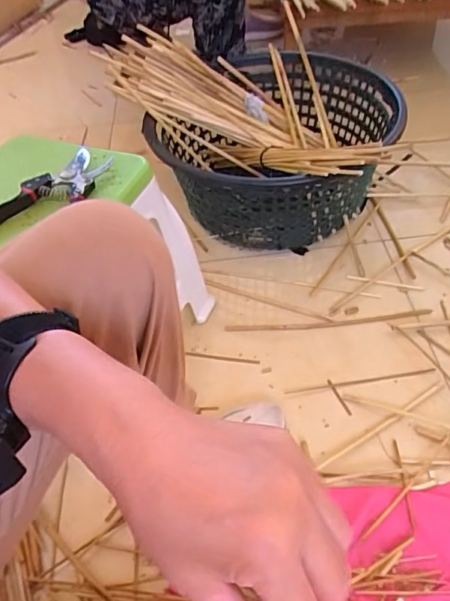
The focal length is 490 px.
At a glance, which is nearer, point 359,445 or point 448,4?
point 359,445

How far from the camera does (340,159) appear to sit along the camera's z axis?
29.85 inches

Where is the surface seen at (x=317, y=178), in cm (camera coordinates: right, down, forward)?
(15.6, -20.6, 81.7)

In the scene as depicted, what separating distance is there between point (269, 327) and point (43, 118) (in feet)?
4.066

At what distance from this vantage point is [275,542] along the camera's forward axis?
20.3 cm

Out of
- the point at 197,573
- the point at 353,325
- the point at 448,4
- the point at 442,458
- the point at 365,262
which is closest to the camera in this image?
the point at 197,573

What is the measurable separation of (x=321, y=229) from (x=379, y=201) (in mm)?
196

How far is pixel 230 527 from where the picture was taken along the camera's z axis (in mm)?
206

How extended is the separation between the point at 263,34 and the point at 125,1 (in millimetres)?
790

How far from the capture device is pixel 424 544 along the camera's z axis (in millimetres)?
626

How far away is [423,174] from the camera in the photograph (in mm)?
1111

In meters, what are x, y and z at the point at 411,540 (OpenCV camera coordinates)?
(0.239, 0.306, 0.629)

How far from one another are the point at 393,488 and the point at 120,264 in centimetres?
53.0

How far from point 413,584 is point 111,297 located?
52.7cm

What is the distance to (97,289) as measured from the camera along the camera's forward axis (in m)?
0.347

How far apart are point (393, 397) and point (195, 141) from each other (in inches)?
29.33

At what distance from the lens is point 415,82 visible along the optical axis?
147.8cm

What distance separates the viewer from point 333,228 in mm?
1014

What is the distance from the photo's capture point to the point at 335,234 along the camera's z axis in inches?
40.41

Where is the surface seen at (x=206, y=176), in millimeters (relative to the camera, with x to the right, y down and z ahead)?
(-32, -217, 848)

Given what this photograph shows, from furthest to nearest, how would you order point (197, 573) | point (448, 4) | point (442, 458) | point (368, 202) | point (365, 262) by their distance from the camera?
point (448, 4), point (368, 202), point (365, 262), point (442, 458), point (197, 573)

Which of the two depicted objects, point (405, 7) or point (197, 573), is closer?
point (197, 573)

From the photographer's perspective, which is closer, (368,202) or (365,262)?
(365,262)
